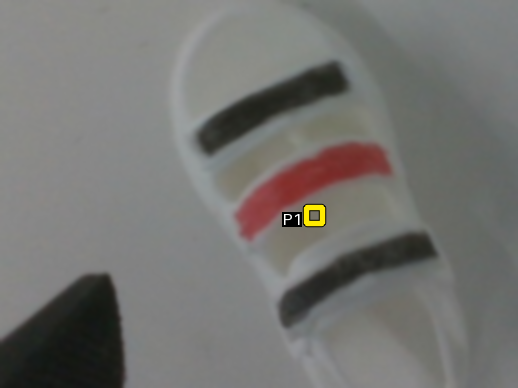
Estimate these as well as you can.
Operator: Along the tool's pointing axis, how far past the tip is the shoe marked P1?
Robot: 4.8 cm
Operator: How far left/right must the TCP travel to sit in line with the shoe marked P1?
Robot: 0.4 cm left
